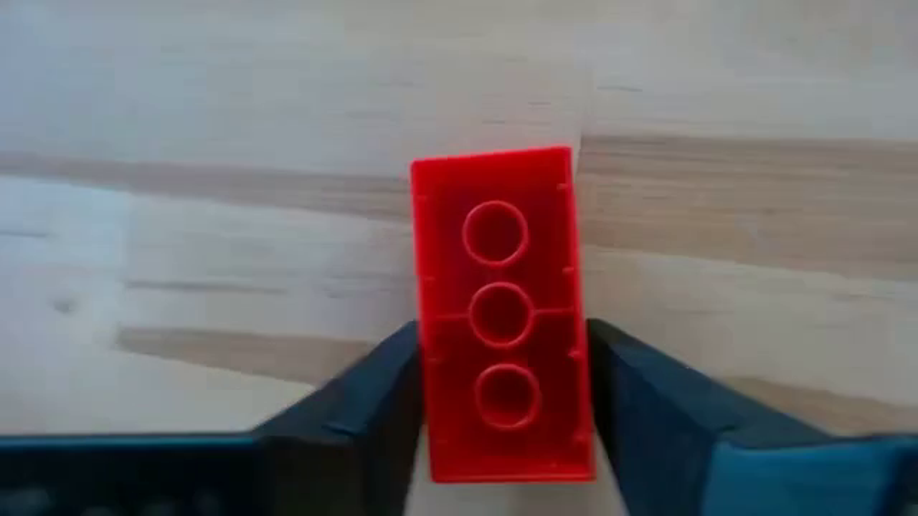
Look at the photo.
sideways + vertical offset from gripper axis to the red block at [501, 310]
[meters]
The horizontal and vertical correction to target the red block at [501, 310] is 0.004 meters left and 0.015 meters up.
